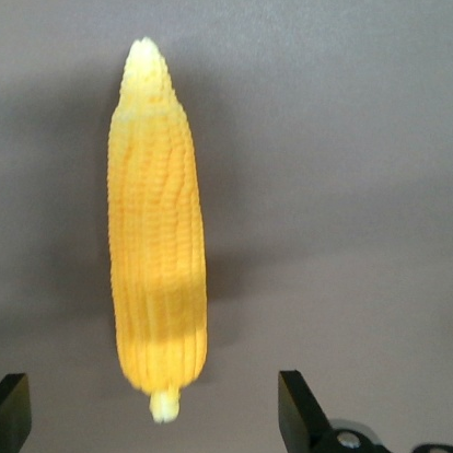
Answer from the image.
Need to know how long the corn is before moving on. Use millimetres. 212 mm
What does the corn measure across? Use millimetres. 48 mm
